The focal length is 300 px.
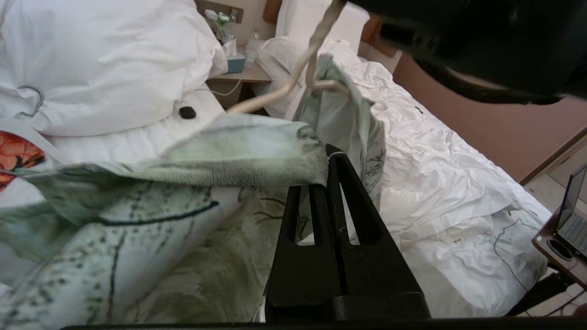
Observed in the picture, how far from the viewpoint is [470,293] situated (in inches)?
39.28

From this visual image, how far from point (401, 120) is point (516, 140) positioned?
1.449 meters

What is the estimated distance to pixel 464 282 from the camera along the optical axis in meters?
1.019

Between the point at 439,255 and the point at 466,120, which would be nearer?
the point at 439,255

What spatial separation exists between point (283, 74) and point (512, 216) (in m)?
1.363

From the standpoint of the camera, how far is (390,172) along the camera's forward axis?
1175 mm

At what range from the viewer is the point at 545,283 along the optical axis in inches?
44.24

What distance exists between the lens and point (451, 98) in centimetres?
242.2

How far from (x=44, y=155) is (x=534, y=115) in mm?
2851

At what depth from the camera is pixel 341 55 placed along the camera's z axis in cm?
190.5

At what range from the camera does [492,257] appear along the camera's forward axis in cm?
110.1

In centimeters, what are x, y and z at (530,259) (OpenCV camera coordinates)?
(93.6, 35.5, 116.0)

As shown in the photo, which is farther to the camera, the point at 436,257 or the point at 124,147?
the point at 436,257

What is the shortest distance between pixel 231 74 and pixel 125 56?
2.582 ft

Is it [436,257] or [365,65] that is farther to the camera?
[365,65]

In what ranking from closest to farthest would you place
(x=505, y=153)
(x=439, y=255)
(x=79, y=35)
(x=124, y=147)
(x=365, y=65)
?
1. (x=79, y=35)
2. (x=124, y=147)
3. (x=439, y=255)
4. (x=365, y=65)
5. (x=505, y=153)

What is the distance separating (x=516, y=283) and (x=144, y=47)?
4.981 feet

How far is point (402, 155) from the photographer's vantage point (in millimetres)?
1204

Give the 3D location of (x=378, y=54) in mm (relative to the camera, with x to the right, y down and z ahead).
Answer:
(702, -961, 2457)

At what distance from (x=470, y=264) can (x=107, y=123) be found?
4.257 ft

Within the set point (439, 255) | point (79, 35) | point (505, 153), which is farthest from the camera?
point (505, 153)

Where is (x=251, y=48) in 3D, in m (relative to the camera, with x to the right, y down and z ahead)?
(-0.262, -0.746, 1.825)

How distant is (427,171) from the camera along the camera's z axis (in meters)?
1.176
